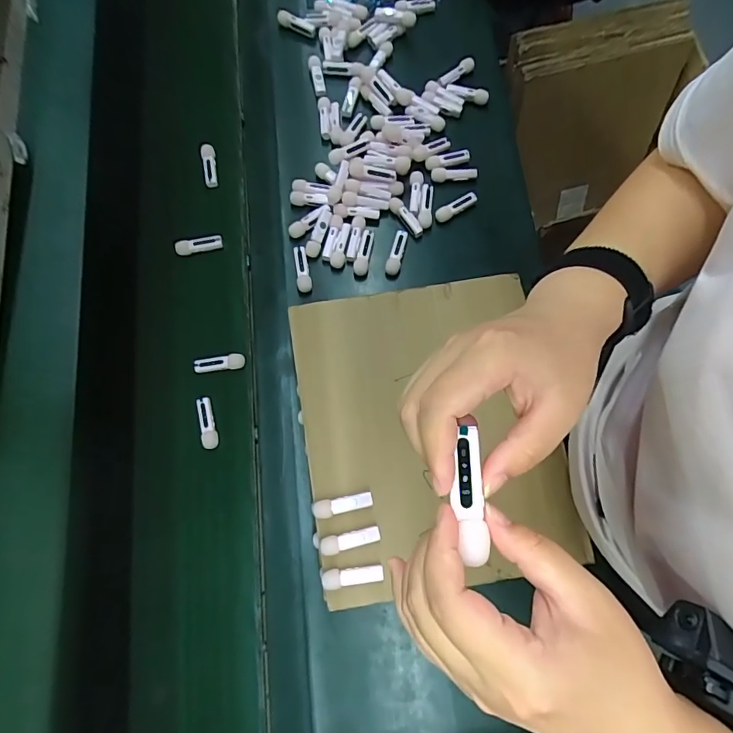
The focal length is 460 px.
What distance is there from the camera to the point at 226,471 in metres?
0.582

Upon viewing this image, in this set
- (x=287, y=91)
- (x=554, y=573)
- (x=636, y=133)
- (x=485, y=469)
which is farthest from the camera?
(x=636, y=133)

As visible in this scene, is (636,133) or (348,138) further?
(636,133)

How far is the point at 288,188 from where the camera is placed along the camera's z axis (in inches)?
26.06

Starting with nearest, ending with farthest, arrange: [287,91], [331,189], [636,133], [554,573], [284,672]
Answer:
[554,573] < [284,672] < [331,189] < [287,91] < [636,133]

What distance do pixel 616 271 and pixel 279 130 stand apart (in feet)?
1.960

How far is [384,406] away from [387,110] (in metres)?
0.457

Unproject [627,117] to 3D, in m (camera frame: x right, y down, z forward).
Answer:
(0.493, -0.471, 0.873)

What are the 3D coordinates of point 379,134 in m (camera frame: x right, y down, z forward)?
(0.019, -0.341, 0.677)

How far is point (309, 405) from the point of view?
0.546 metres

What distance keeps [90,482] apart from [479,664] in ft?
1.705

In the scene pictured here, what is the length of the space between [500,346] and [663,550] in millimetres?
186

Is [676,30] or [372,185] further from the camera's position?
[676,30]

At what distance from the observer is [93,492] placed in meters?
0.544

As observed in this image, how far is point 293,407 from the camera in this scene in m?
0.598

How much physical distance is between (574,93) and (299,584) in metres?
0.898

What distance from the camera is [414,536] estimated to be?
1.677ft

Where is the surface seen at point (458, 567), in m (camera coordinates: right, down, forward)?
(0.039, 0.086, 0.197)

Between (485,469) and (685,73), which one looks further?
(685,73)

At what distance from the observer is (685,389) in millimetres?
252

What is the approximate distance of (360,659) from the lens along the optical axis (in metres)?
0.523

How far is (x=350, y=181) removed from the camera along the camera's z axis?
65.0 centimetres

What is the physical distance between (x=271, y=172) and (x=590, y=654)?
687 mm
